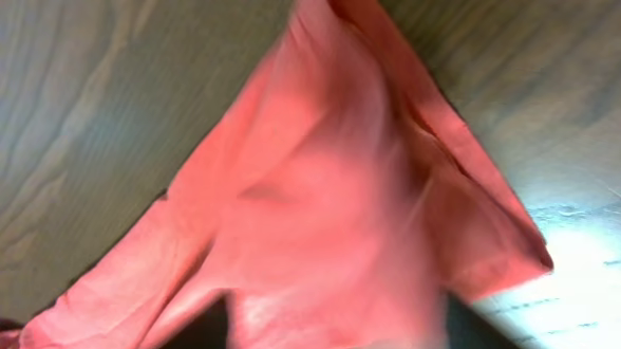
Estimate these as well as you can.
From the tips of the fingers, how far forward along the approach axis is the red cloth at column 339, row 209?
The red cloth at column 339, row 209: 8.7 centimeters.
